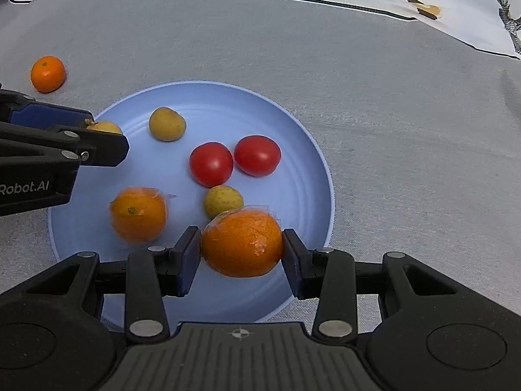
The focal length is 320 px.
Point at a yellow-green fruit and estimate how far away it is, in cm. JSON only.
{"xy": [167, 125], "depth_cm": 24.7}
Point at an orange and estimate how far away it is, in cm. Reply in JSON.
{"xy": [243, 240], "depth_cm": 13.3}
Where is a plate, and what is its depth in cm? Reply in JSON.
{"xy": [224, 113], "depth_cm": 26.8}
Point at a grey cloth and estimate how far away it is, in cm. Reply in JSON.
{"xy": [458, 156], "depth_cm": 26.1}
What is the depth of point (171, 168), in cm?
24.7
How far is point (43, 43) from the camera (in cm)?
33.6
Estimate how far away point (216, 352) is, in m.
0.050
